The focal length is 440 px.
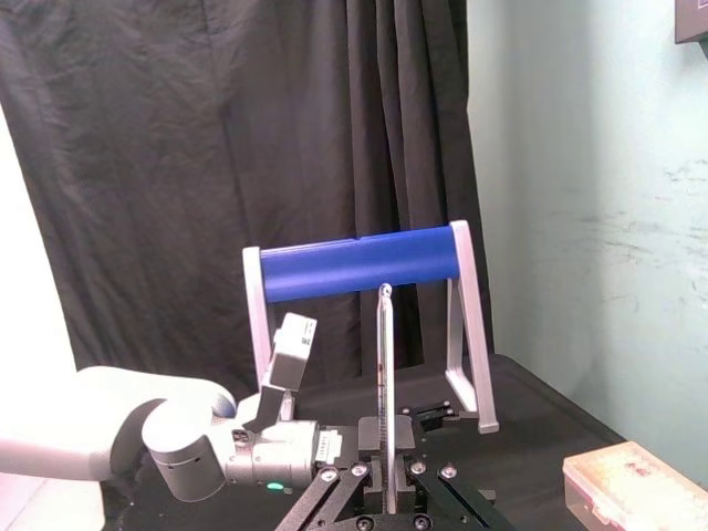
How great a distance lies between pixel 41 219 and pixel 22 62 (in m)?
0.462

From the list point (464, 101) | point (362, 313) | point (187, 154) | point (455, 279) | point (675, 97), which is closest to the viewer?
point (455, 279)

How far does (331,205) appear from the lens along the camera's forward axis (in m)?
1.176

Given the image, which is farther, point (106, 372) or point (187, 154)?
point (187, 154)

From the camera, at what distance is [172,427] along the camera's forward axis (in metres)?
0.368

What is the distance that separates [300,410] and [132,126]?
102.6 centimetres

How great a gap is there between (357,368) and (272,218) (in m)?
0.489

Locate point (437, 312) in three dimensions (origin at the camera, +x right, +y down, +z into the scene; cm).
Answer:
(17.5, 8.8, 96.6)

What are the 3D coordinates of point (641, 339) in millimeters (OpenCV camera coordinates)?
(544, 128, 831)

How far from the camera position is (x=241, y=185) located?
1.241m

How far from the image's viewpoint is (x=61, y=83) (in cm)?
127.5

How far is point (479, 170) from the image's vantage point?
4.421 ft

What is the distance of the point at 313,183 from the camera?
119.7 centimetres

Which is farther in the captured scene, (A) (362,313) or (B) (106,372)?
(A) (362,313)

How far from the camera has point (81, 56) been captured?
125.0 cm

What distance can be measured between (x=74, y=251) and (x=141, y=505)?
111.2 cm

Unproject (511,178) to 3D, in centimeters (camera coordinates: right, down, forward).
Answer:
(41.6, -25.5, 118.0)

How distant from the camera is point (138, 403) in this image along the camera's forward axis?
409 millimetres

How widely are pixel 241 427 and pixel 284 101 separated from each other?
3.334 feet

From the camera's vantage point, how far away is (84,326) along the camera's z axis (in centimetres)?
139.2

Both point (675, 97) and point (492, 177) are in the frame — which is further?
point (492, 177)

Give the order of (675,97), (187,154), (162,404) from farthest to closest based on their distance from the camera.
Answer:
(187,154) > (675,97) > (162,404)

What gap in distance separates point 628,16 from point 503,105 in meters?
0.424
